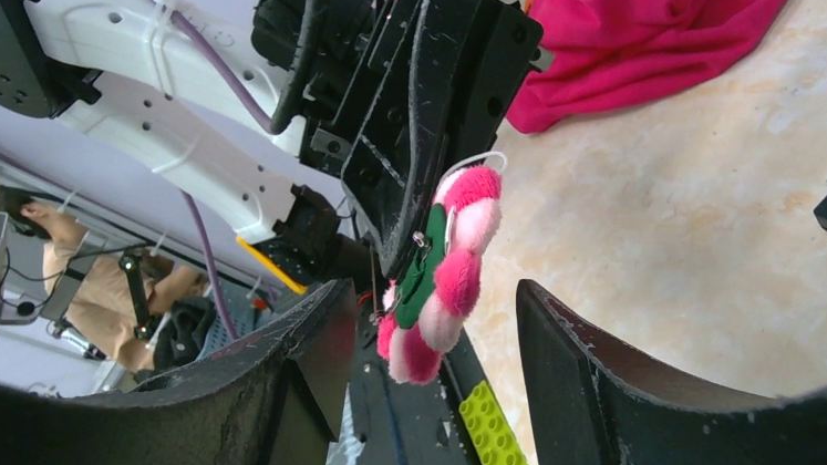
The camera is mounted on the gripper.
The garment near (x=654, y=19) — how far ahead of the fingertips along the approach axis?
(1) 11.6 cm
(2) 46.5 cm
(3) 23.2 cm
3
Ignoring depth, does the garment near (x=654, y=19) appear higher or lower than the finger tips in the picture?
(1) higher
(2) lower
1
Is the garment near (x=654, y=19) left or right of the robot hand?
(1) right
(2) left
1
